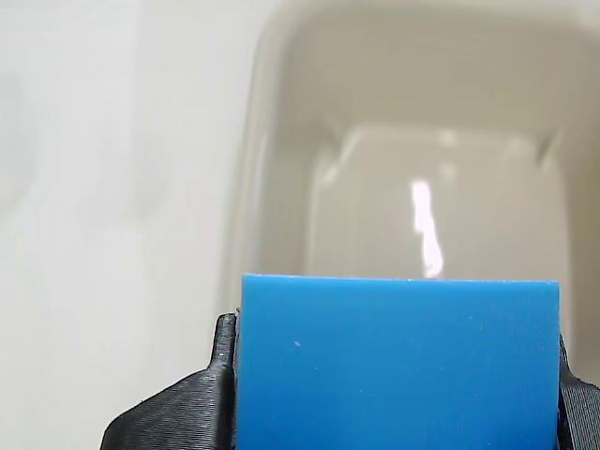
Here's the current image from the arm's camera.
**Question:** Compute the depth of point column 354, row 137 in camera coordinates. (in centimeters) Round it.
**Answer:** It's roughly 36 cm from the lens.

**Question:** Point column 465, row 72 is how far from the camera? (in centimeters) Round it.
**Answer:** Point column 465, row 72 sits about 32 cm away.

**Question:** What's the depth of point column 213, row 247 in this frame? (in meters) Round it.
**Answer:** Depth: 0.33 m.

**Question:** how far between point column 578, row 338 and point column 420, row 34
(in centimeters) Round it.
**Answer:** 18 cm or so.

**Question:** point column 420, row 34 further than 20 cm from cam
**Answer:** yes

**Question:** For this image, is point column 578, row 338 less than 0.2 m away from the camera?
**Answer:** no

